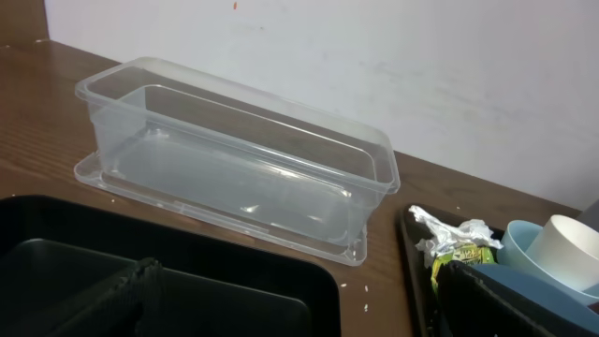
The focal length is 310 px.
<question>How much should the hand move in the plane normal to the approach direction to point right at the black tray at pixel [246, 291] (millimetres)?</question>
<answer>Left: 48 mm, down: 140 mm</answer>
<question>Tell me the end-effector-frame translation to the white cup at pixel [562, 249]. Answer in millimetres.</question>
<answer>Right: 290 mm, down: 154 mm, forward: 190 mm</answer>
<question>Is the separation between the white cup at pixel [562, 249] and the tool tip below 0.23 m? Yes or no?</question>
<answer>No</answer>
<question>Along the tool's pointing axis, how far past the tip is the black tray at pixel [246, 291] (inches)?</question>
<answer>4.7 in</answer>
